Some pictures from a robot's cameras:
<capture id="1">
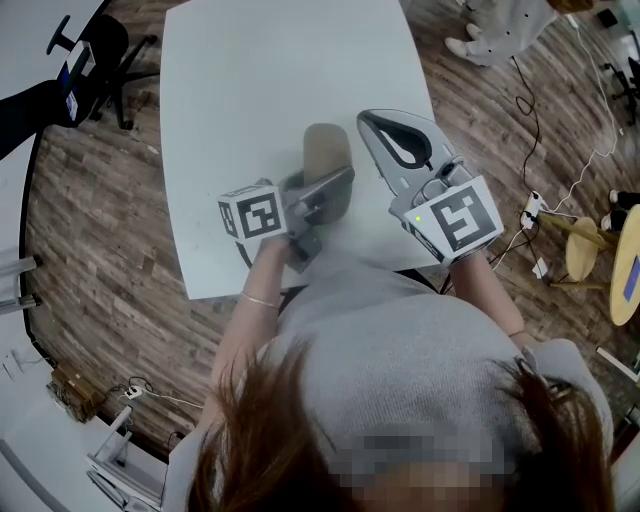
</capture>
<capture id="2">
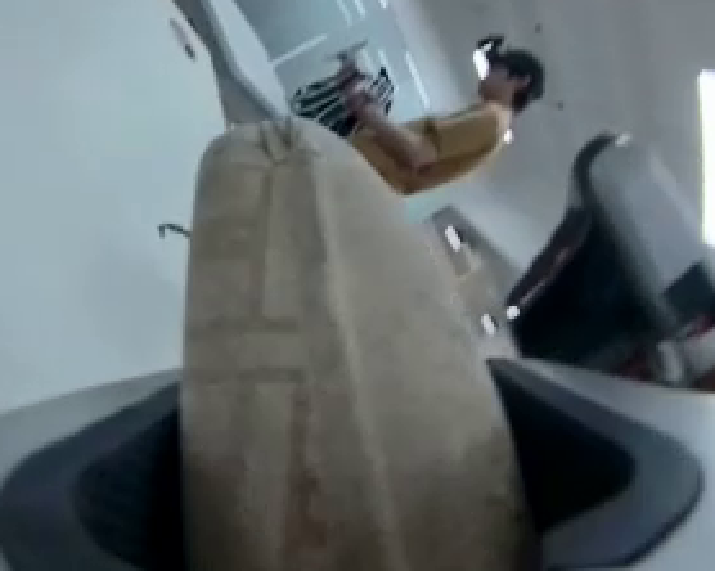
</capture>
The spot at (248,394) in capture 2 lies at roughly 77 mm from the camera.
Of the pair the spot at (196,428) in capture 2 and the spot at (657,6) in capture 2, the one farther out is the spot at (657,6) in capture 2.
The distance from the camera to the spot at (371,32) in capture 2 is 4007 mm.
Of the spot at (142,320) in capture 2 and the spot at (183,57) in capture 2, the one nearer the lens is the spot at (142,320) in capture 2.
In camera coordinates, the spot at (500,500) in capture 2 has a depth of 83 mm.
